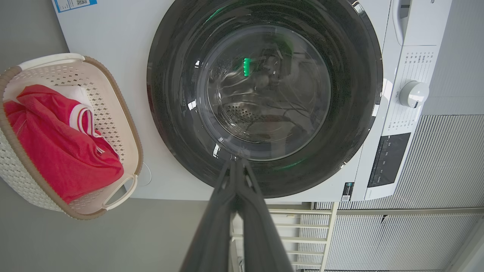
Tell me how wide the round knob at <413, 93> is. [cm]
Close to 4.9 cm.
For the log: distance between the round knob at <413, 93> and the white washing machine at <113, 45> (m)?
About 0.612 m.
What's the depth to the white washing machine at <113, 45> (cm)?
Roughly 37.8 cm from the viewpoint.
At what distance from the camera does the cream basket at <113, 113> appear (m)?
It's about 0.422 m away.
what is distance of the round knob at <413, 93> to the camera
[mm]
341 mm from the camera.
